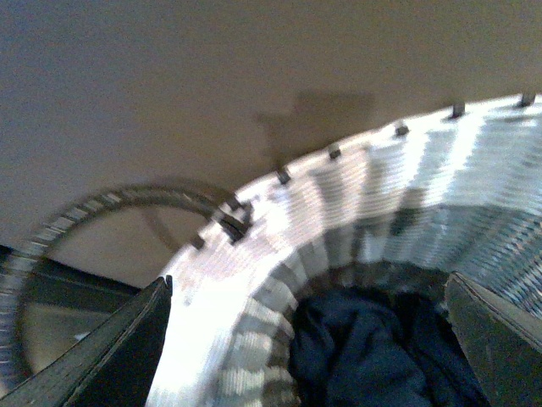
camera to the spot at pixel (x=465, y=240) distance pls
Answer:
About 0.343 m.
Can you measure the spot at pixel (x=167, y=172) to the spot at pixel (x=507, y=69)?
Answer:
Best guess: 0.205 m.
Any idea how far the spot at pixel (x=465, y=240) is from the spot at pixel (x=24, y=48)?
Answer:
I get 0.376 m.
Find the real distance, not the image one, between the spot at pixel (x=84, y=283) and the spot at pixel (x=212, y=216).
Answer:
Estimated: 0.254 m.
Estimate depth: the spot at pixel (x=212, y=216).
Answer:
0.206 m from the camera.
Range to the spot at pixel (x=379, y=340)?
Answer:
0.432 m or so.
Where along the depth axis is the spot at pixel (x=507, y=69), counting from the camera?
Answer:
It's about 0.183 m away.
